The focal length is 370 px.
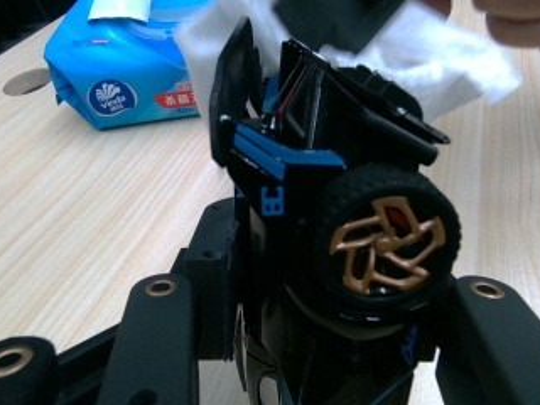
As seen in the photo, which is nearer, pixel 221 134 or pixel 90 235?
pixel 221 134

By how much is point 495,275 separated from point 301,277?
160mm

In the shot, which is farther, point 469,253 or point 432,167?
point 432,167

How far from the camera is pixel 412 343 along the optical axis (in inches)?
3.02

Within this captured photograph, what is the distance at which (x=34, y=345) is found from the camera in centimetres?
6.0

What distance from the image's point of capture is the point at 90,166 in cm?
26.9

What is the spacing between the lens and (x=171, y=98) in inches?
10.74

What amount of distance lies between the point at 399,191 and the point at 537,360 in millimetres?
32

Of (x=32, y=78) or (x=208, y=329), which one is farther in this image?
(x=32, y=78)

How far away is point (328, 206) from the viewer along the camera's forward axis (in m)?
0.063

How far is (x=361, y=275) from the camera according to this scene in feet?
0.222

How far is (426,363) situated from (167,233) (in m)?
0.154

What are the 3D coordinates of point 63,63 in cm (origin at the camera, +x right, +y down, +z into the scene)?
(-14.5, -9.8, 25.5)

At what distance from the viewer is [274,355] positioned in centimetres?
8.2

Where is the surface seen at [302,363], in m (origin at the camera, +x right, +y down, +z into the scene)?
(0.007, 0.034, 0.077)

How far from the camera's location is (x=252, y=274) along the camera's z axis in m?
0.082

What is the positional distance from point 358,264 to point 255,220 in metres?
0.022
